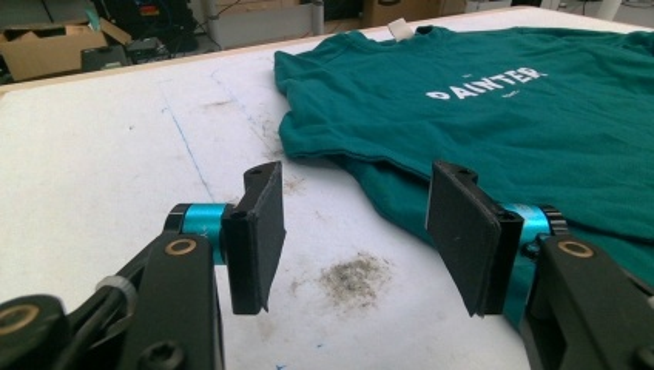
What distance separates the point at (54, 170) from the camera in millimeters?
Looking through the camera, the point at (54, 170) is about 216 mm away.

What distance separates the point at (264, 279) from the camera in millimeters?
Looking through the camera, the point at (264, 279) is about 84 mm away.

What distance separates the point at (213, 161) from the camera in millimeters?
Looking through the camera, the point at (213, 161) is about 224 mm away.

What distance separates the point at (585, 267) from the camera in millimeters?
Looking through the camera, the point at (585, 267) is about 63 mm away.

